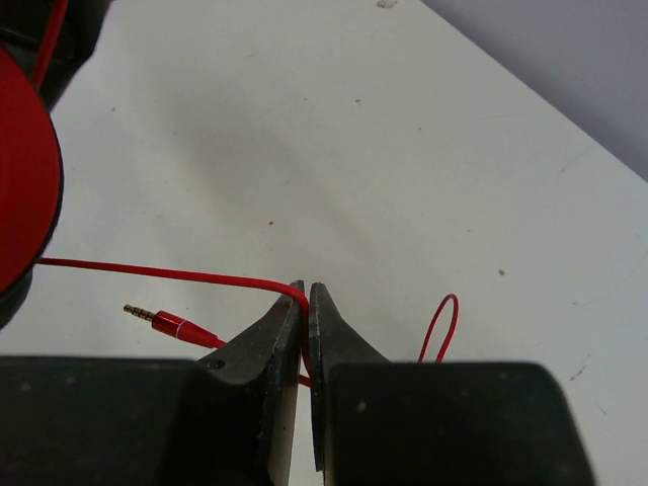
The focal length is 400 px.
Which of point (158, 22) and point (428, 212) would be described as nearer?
point (428, 212)

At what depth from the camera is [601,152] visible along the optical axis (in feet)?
1.531

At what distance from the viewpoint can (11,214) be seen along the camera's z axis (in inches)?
3.72

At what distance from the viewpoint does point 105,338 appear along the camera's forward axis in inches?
15.19

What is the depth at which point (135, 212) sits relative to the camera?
0.454 m

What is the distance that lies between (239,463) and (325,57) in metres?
0.599

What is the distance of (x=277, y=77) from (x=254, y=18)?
14.5cm

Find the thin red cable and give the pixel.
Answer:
(153, 270)

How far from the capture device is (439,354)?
36.5 cm

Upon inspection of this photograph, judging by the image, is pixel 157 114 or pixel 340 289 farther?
pixel 157 114

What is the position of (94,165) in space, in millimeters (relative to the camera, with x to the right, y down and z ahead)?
(-286, -104, 490)

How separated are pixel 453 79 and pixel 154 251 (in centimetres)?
44.0

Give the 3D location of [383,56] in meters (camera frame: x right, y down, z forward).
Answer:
(0.084, -0.274, 0.561)

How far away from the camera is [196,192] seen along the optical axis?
464mm

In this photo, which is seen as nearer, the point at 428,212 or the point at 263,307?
the point at 263,307

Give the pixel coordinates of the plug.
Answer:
[166, 323]

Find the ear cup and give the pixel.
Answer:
[22, 172]

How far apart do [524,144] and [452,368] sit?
518 millimetres

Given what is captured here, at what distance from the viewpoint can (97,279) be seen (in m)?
0.416

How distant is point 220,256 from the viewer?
1.388 ft
